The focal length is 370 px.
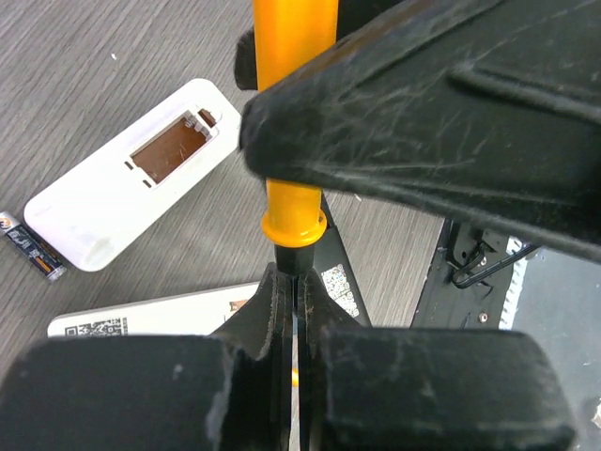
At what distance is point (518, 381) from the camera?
31mm

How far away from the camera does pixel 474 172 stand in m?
0.07

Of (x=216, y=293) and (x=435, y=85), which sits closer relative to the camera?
(x=435, y=85)

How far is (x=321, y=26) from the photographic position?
0.231ft

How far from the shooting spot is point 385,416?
0.097 feet

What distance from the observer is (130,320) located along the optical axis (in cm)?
19.4

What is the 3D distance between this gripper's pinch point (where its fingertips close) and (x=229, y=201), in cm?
11.4

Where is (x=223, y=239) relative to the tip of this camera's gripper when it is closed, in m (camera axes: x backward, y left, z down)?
(-0.094, 0.048, -0.011)

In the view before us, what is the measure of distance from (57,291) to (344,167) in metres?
0.20

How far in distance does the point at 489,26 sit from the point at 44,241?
22.1 cm

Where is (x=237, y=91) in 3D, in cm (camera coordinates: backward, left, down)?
(-25.7, 4.5, -9.5)

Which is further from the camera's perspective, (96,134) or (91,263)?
(96,134)

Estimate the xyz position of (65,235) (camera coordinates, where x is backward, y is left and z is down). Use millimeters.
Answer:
(-186, 120, 4)

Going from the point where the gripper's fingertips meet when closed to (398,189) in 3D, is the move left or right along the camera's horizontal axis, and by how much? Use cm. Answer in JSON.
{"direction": "right", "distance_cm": 2.1}

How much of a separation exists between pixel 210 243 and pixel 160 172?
5.6 cm

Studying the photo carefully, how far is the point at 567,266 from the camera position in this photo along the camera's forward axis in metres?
0.44

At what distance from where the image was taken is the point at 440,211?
0.224 ft

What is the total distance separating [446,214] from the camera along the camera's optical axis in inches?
2.70

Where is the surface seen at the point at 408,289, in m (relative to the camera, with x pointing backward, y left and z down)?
(-0.316, -0.092, 0.053)

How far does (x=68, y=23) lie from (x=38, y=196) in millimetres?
106

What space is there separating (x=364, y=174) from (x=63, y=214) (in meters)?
0.18

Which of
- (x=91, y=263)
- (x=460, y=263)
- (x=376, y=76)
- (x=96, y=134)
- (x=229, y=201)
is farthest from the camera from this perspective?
(x=460, y=263)

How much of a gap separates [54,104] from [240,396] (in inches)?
9.03

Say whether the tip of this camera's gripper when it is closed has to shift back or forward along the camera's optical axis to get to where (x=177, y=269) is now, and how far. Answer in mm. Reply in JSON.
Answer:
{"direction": "forward", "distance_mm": 78}

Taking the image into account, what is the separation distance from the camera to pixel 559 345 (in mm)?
410

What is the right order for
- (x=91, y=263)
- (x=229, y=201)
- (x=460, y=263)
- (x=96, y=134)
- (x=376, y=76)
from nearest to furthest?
(x=376, y=76) → (x=91, y=263) → (x=96, y=134) → (x=229, y=201) → (x=460, y=263)

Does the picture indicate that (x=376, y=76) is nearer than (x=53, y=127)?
Yes
